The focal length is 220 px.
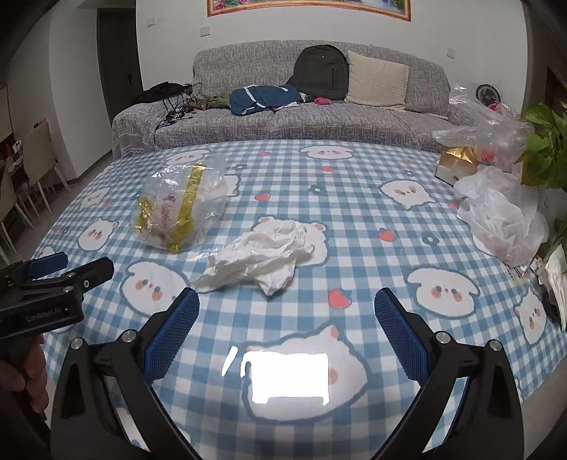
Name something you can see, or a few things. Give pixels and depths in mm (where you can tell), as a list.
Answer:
- green plant [547,142]
- gold box [457,159]: 331 mm
- grey sofa [301,110]: 942 mm
- blue checked tablecloth [354,198]: 324 mm
- crumpled white tissue [262,257]: 208 mm

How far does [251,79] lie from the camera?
3.867 ft

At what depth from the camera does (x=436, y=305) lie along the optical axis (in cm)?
18.7

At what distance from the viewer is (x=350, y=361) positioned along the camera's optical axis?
0.514ft

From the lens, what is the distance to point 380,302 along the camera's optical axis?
0.105 meters

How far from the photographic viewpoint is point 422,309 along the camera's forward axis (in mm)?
186

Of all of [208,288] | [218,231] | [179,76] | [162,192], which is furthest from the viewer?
[179,76]

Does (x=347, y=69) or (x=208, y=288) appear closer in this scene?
(x=208, y=288)

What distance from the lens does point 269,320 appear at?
18.9 cm

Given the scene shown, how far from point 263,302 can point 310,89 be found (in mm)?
1296

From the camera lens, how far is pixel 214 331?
17.9cm

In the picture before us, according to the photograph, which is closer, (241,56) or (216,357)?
(216,357)

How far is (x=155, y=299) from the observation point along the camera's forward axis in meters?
0.199

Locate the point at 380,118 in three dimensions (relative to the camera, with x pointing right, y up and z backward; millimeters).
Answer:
(442, 541, -893)

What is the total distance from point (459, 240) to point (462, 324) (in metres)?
0.142

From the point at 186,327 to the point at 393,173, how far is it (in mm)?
422

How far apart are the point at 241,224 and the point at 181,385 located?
20.8 centimetres

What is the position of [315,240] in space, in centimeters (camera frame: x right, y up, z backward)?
(3.2, -1.2, -26.3)
